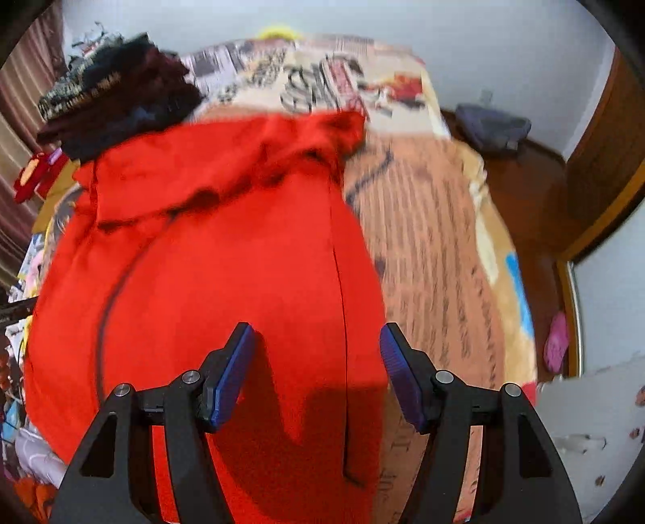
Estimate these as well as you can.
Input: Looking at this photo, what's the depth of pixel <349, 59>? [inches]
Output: 17.6in
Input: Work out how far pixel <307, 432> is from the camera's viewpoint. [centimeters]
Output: 10.0cm
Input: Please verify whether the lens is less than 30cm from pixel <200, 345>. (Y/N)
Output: Y
